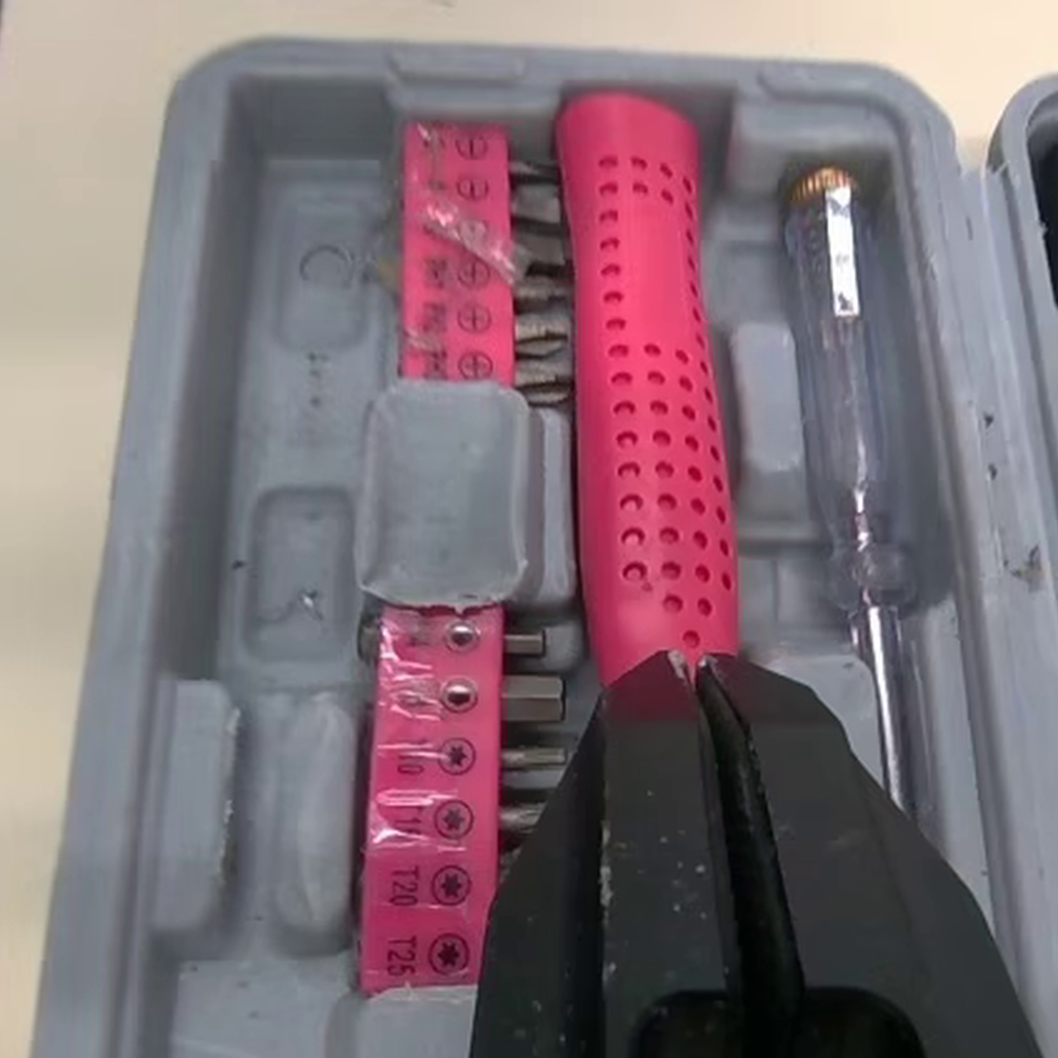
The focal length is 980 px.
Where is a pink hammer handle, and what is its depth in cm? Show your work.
Location: (656, 426)
Opposite edges: (575, 389), (713, 380)
Apparent size = sqrt((713 - 575)^2 + (389 - 380)^2) = 138 px
Physical size ≈ 2.0 cm
Depth = focal length * physical size / apparent size = 980 * 2.0 / 138 = 14.2 cm
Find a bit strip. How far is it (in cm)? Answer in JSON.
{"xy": [446, 301], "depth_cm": 14.3}
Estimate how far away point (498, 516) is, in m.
0.130
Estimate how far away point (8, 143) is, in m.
0.164
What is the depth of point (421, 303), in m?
0.142
